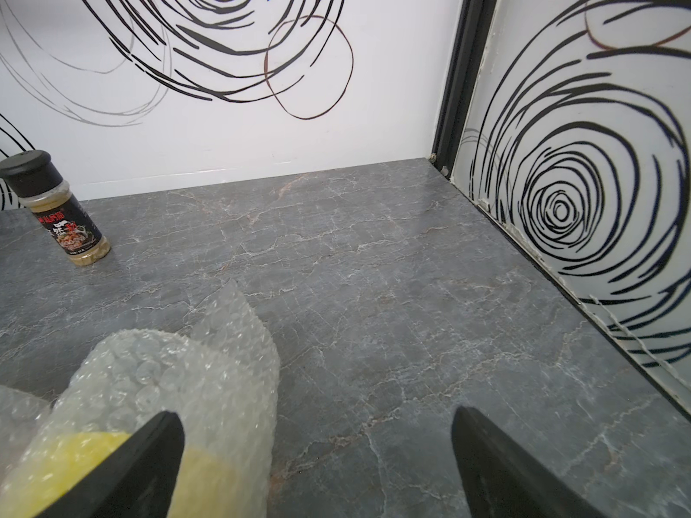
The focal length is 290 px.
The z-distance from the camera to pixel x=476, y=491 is eighty-seven millimetres.
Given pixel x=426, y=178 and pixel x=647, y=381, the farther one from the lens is pixel x=426, y=178.
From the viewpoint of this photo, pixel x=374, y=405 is one hundred ninety-five millimetres away.
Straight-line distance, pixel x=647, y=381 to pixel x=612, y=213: one hundred thirty-five millimetres.
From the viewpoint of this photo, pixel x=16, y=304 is two hundred forty-eight millimetres away.
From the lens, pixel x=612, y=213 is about two hundred eighty millimetres away.
